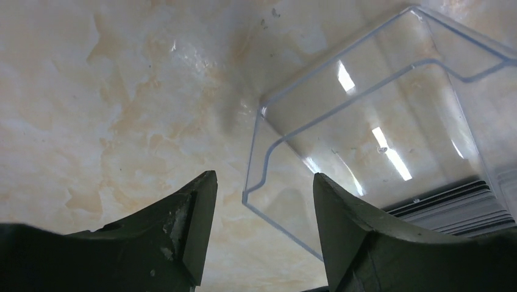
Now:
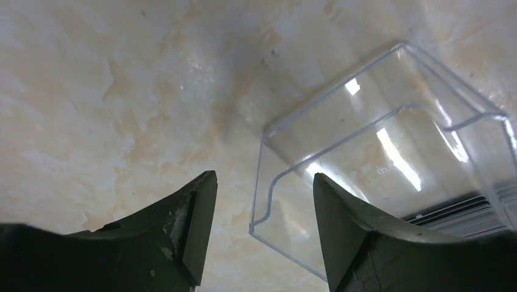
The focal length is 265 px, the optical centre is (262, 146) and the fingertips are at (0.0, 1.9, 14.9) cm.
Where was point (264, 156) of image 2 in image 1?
[259, 130]
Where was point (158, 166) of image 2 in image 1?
[147, 139]
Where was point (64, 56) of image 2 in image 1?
[45, 8]
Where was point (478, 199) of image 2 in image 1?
[478, 184]
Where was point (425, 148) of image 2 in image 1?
[428, 126]
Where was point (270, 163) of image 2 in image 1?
[264, 137]
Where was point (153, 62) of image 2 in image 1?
[143, 18]
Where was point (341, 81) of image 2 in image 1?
[346, 46]
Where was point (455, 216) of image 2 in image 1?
[454, 201]
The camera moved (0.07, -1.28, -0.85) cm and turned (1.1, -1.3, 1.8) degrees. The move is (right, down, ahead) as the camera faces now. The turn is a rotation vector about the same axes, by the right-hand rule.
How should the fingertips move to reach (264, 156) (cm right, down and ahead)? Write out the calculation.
In image 1: (259, 130)
Lens distortion: small
With the camera's turn undone = (259, 130) rotated by (-1.1, 1.3, -1.8) degrees = (265, 135)
Disparity in y = 135 − 156 = -21 px
Pixels from centre = 135 − 146 = -11 px
Depth = (focal length × move down − pixels from centre × move ahead) ÷ disparity = (265 × (-1.28) − (-11) × (-0.85)) ÷ (-21) = (-339.2 − 9.35) ÷ (-21) = -348.55 ÷ (-21) = 16.6 cm
Right of the camera = (x − centre x) × depth ÷ focal length = (264 − 262) × 16.6 ÷ 265 = 0.1 cm
Down from the camera = (y − centre y) × depth ÷ focal length = (156 − 146) × 16.6 ÷ 265 = 0.6 cm
From the fingertips = (right, down, depth) − fingertips = (0.1, 0.6, 16.6) − (0.0, 1.9, 14.9) = (0.1, -1.3, 1.7) cm
Would closing now pinch that exact spot? no
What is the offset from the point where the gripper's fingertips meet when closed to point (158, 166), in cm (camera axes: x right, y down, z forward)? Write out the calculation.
In image 1: (147, 139)
Lens distortion: small
With the camera's turn undone = (147, 139) rotated by (-1.1, 1.3, -1.8) degrees = (154, 148)
Disparity in y = 148 − 166 = -18 px
Pixels from centre = 148 − 146 = 2 px
Depth = (focal length × move down − pixels from centre × move ahead) ÷ disparity = (265 × (-1.28) − 2 × (-0.85)) ÷ (-18) = (-339.2 − (-1.7)) ÷ (-18) = -337.5 ÷ (-18) = 18.8 cm
Right of the camera = (x − centre x) × depth ÷ focal length = (158 − 262) × 18.8 ÷ 265 = -7.4 cm
Down from the camera = (y − centre y) × depth ÷ focal length = (166 − 146) × 18.8 ÷ 265 = 1.4 cm
From the fingertips = (right, down, depth) − fingertips = (-7.4, 1.4, 18.8) − (0.0, 1.9, 14.9) = (-7.4, -0.5, 3.9) cm
Would closing now pinch that exact spot? no
